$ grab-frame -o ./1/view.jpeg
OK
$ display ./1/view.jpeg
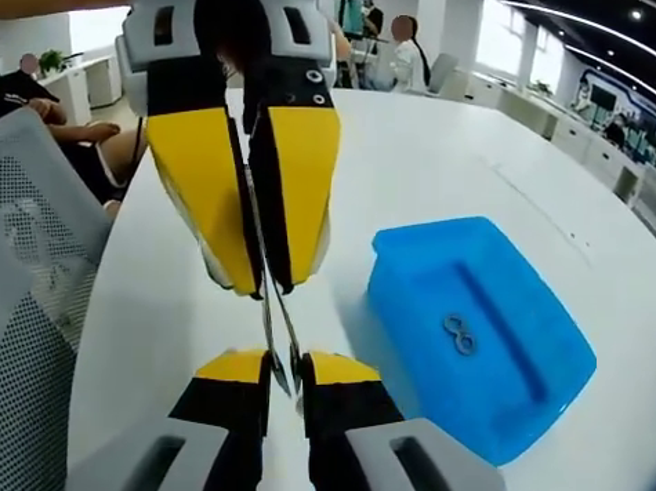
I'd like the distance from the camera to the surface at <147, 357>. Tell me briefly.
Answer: Somewhere near 15.3cm.
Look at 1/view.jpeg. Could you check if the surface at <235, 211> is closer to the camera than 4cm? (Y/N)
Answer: N
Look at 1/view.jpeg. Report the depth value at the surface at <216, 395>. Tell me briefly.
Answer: Maybe 7.2cm.
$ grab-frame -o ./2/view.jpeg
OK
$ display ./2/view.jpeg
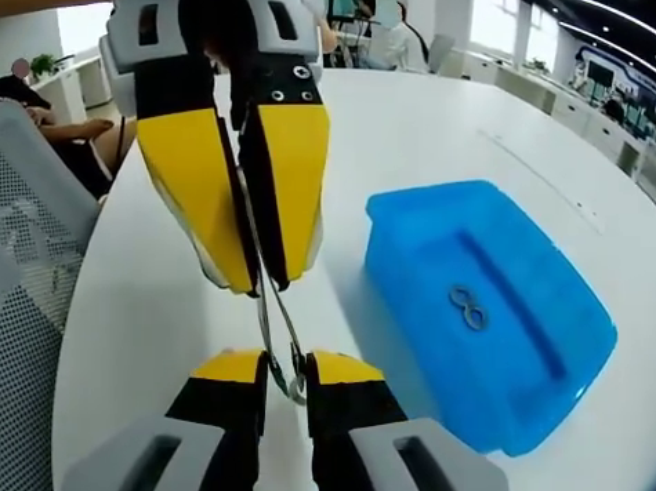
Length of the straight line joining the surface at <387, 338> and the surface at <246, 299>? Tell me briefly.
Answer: Around 9.1cm, point to point.
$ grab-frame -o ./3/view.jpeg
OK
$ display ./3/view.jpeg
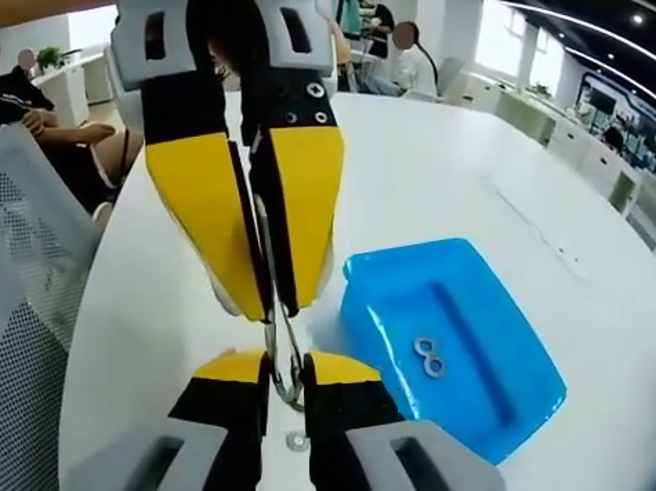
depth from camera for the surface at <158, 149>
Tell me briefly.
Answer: I'd say 5.9cm.
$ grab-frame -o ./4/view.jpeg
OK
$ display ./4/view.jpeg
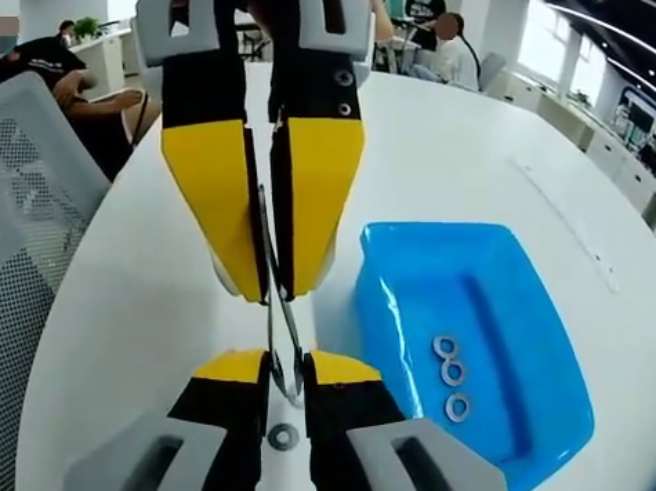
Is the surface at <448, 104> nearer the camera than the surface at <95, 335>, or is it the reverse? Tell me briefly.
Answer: The surface at <95, 335> is closest.
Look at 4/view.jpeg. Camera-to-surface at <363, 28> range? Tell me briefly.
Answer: 7.1cm or so.
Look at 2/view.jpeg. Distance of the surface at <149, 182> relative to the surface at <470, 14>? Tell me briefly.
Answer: roughly 490.5cm
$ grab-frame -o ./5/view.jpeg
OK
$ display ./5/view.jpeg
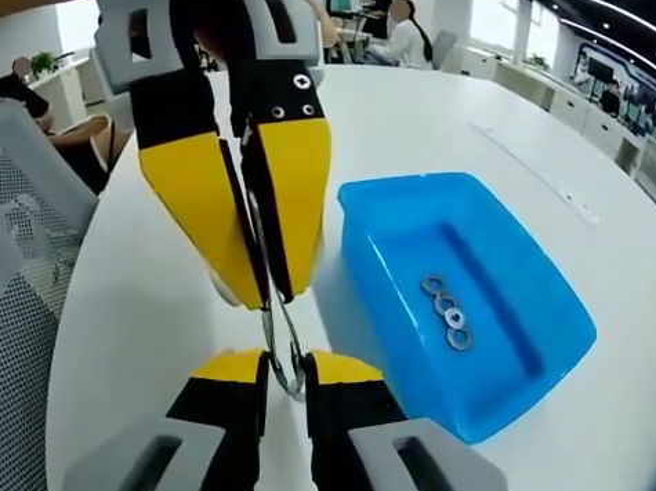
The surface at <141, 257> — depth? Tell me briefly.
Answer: Its depth is about 19.4cm.
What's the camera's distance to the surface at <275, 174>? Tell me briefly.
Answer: Around 7.2cm.
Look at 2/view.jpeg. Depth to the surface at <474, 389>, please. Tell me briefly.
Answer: I'd say 10.6cm.
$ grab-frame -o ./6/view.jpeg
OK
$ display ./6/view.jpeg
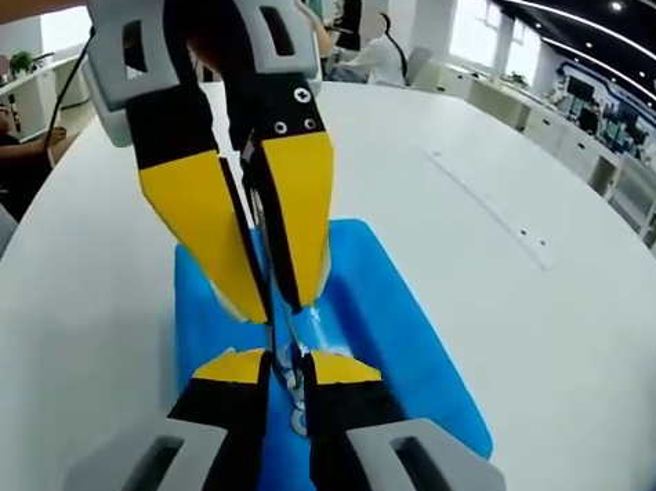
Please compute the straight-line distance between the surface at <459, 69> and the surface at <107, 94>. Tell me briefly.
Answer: I get 365.3cm.
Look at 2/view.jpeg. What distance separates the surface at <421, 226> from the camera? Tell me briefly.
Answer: Its depth is about 21.1cm.
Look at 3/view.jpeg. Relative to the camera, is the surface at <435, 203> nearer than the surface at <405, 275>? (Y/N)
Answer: N
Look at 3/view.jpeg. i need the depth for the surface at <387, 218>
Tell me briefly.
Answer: Close to 33.5cm.
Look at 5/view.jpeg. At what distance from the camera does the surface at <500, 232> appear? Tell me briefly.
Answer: About 19.4cm from the camera.
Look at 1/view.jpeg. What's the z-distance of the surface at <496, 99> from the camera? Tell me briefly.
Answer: It's 243.6cm away.
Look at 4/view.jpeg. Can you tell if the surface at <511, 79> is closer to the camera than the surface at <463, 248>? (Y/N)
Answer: N
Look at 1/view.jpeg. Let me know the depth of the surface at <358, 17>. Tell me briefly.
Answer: The depth is 147.6cm.
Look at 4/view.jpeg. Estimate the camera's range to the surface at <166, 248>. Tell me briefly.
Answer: Its depth is about 19.7cm.
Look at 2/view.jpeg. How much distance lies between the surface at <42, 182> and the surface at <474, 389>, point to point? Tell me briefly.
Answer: It's about 34.9cm.
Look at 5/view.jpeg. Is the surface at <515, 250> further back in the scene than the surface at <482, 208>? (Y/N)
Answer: N
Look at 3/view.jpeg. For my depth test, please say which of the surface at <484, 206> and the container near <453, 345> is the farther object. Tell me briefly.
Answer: The surface at <484, 206>, I'd say.
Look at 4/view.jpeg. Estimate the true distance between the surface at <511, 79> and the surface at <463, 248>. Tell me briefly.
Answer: ~378.8cm
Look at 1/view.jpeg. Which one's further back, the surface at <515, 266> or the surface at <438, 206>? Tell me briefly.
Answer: The surface at <438, 206> is farther.
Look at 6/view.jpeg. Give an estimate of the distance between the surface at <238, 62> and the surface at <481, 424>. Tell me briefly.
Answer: Roughly 17.5cm.
